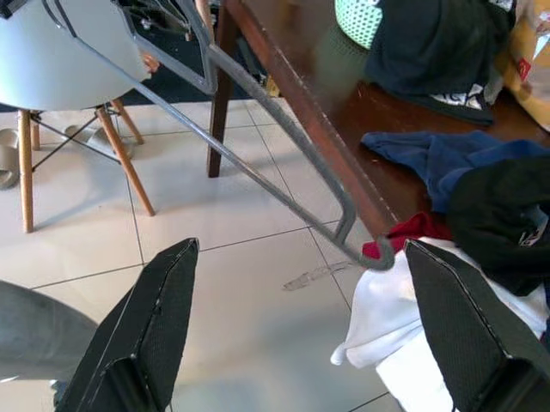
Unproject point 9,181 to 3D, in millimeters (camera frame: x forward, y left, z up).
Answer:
(1174, 908, 77)

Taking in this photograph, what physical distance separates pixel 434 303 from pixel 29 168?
1224 millimetres

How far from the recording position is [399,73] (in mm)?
545

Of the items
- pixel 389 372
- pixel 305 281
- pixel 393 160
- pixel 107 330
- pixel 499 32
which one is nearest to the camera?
pixel 107 330

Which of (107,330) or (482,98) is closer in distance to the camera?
(107,330)

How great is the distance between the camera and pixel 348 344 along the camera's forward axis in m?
0.332

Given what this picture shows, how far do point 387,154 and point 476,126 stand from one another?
239mm

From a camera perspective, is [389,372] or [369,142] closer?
[389,372]

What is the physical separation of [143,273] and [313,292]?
43.11 inches

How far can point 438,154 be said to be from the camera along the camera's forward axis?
17.10 inches

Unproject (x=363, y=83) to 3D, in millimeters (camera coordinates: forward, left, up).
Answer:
(570, -147, 199)

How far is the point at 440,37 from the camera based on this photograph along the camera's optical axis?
0.509 meters

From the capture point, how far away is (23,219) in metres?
1.073

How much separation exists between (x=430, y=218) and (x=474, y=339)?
30.4 centimetres

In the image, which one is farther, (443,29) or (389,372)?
(443,29)

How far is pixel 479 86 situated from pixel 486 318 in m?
0.646

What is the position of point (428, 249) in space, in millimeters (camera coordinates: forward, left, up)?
(102, -45, -13)

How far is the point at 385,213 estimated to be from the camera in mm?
393

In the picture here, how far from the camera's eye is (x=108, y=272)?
105.3 centimetres

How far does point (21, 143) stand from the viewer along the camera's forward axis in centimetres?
98.2

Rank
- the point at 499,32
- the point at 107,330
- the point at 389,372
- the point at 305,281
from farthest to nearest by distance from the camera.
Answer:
1. the point at 305,281
2. the point at 499,32
3. the point at 389,372
4. the point at 107,330

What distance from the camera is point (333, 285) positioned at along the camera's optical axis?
3.831 ft

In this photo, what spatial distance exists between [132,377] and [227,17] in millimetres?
929
